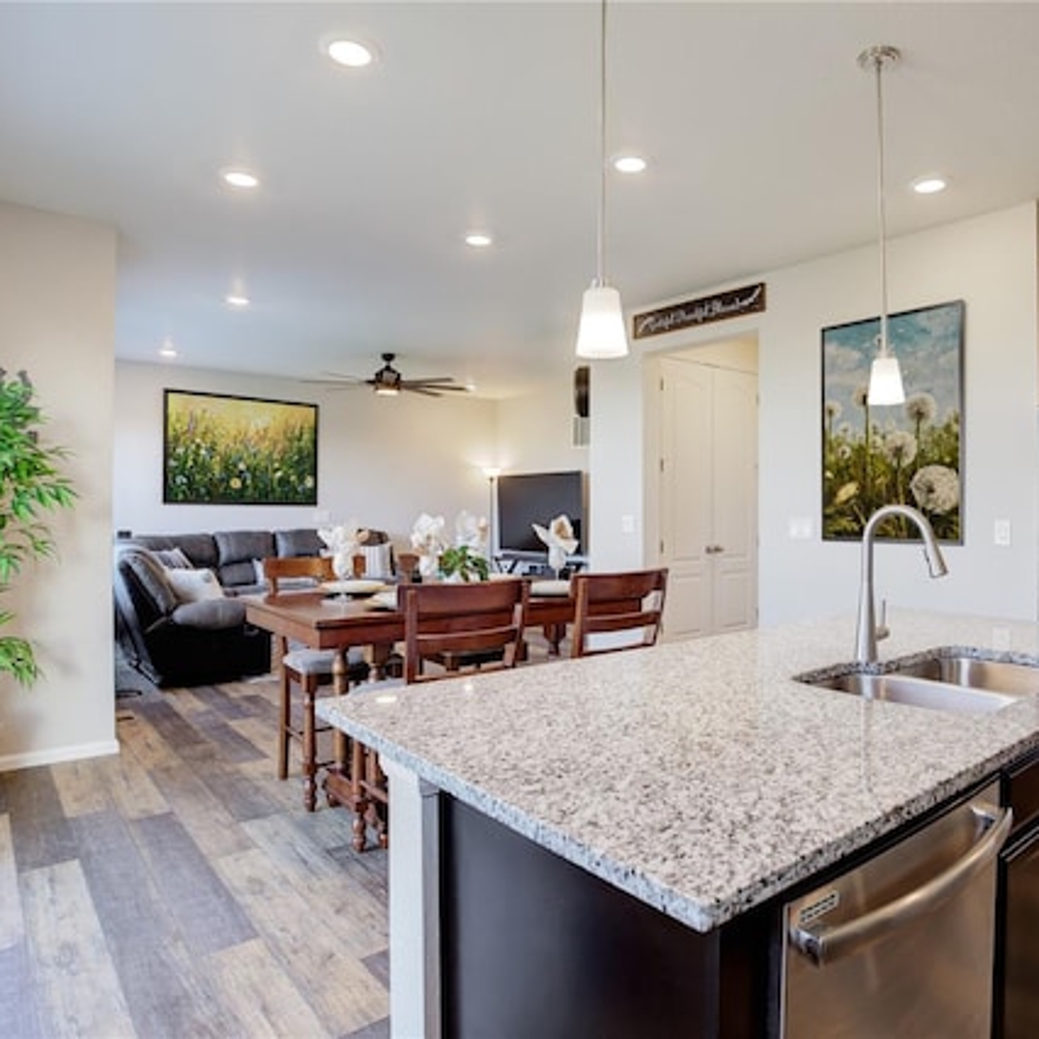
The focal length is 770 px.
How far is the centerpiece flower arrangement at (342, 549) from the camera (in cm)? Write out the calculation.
Opposite edges: (342, 524), (342, 580)
True size: about 24.9 cm
Size in the image = 580 - 524 = 56 px
Depth = focal length * true size / size in the image = 770 * 24.9 / 56 = 342.4 cm
